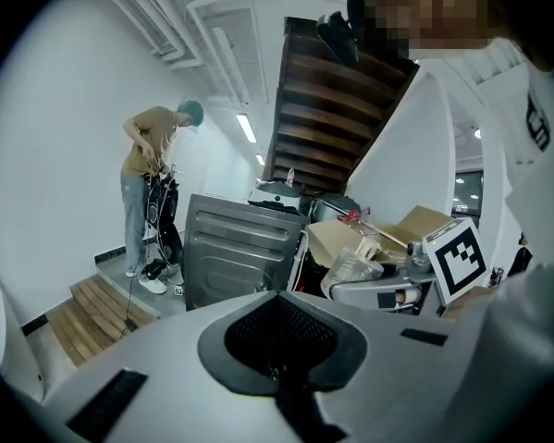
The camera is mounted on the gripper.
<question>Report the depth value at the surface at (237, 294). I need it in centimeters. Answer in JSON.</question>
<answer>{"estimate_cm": 61.2}</answer>
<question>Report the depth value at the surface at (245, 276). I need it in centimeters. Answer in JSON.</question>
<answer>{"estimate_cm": 59.7}</answer>
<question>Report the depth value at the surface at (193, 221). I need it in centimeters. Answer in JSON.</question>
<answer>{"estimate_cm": 57.5}</answer>
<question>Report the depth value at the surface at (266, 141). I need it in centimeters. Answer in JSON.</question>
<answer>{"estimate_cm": 380.0}</answer>
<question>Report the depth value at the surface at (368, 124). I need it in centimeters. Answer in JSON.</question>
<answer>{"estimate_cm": 135.6}</answer>
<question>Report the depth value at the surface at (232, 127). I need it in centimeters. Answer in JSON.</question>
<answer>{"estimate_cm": 303.0}</answer>
